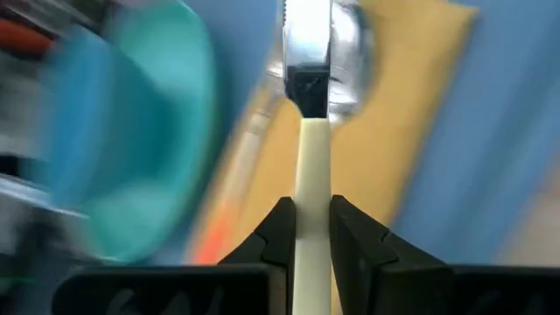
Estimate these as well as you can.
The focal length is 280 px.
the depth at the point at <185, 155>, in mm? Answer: 260 mm
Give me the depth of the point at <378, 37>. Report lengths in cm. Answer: 15.2 cm
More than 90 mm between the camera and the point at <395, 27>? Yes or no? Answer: yes
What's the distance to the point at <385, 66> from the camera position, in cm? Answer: 14.7 cm
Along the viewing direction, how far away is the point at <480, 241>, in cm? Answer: 12.4 cm
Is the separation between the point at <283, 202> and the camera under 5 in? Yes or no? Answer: yes
